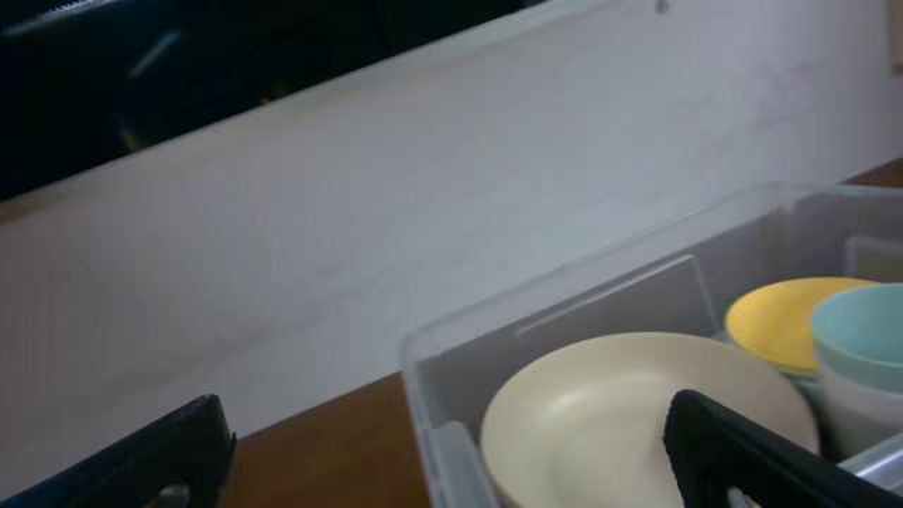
Given the wrist camera frame, should the end effector be moved up or down to point directly at the white bowl at column 572, row 432?
=> down
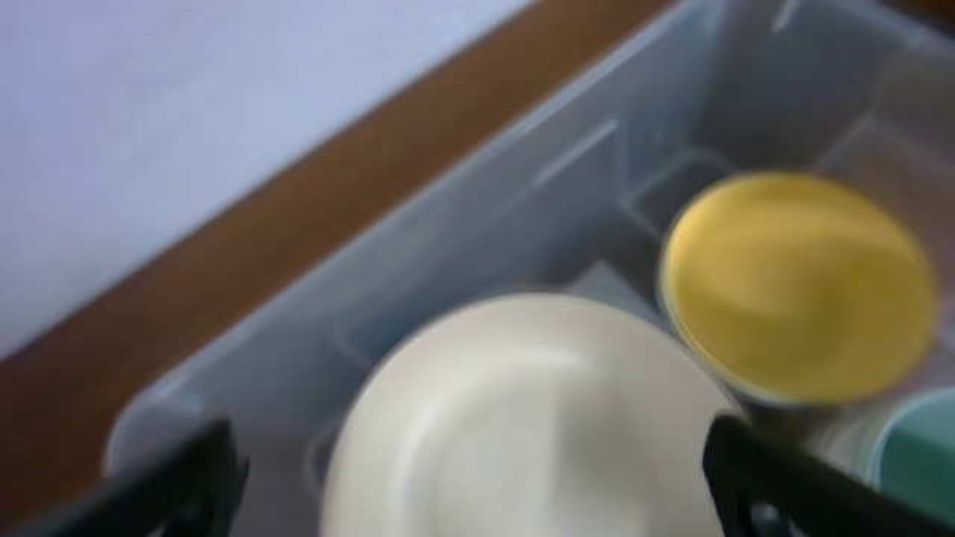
Given the wrist camera frame, should the end effector be moved up or down to point directly at the container at column 751, row 84?
=> up
